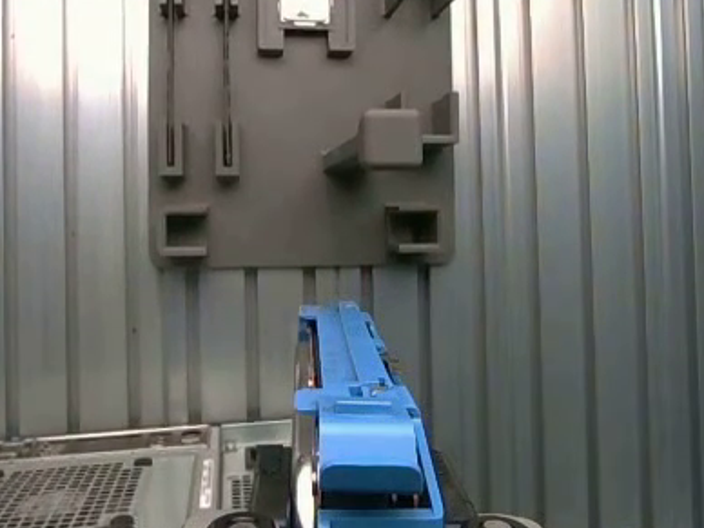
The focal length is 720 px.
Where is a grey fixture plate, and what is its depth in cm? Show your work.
Position in the image: (258, 200)
Endpoints: (149, 107), (456, 107)
Size in the image = 456 - 149 = 307 px
Physical size ≈ 20.0 cm
Depth = focal length * physical size / size in the image = 720 * 20.0 / 307 = 46.9 cm
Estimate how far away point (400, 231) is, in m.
0.47
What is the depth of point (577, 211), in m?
0.51
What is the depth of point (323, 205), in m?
0.49
